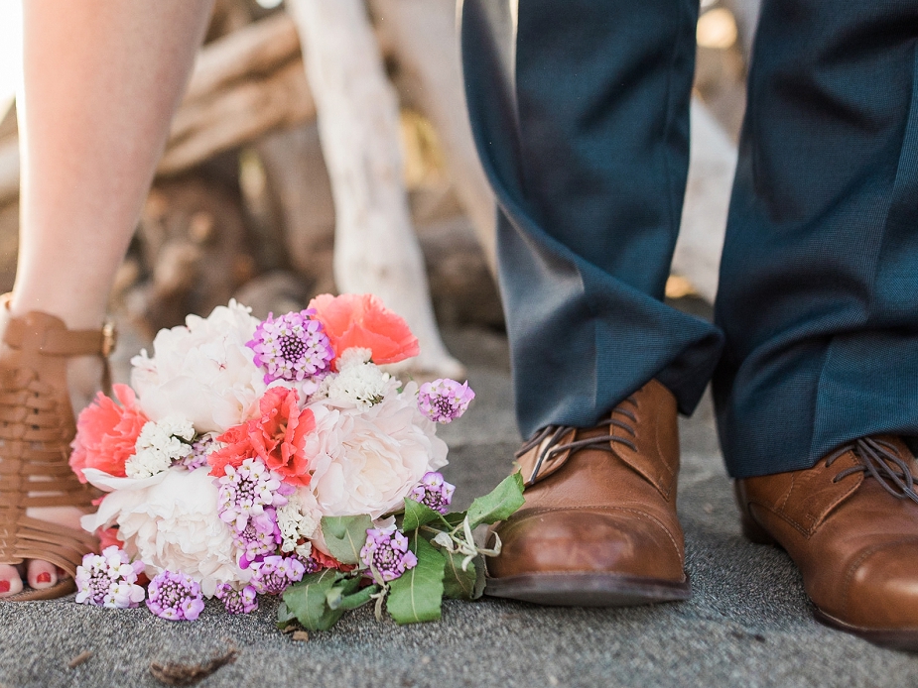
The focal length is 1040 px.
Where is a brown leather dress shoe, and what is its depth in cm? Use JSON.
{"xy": [884, 546], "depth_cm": 52.6}
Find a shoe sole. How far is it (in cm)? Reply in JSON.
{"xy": [587, 590], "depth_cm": 52.0}
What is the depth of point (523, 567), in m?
0.541
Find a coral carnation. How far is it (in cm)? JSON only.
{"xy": [364, 328], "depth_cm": 59.1}
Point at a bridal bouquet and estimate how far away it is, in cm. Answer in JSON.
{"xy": [280, 474], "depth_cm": 55.6}
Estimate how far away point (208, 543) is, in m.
0.553
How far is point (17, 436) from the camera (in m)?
0.654
